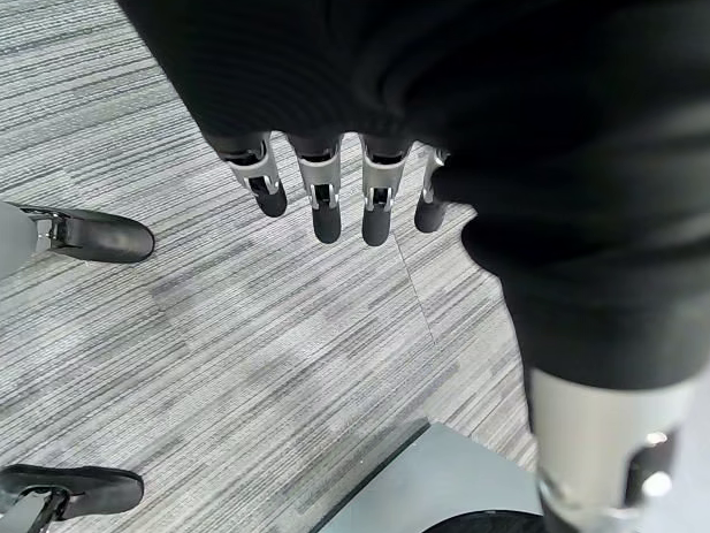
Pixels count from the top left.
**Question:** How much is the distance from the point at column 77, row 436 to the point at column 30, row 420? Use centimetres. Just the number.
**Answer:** 6

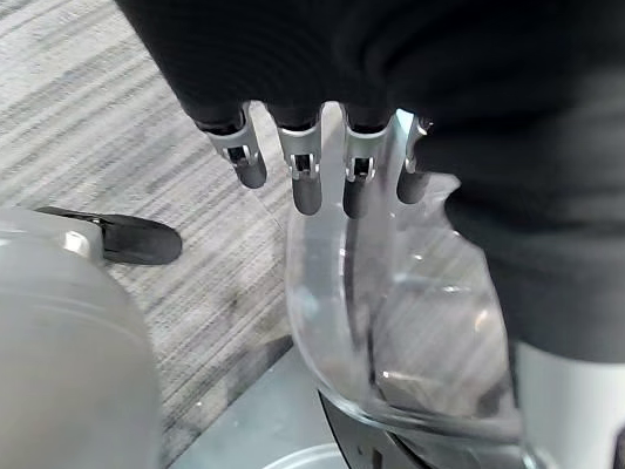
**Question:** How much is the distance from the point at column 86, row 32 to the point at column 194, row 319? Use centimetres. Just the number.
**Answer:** 39

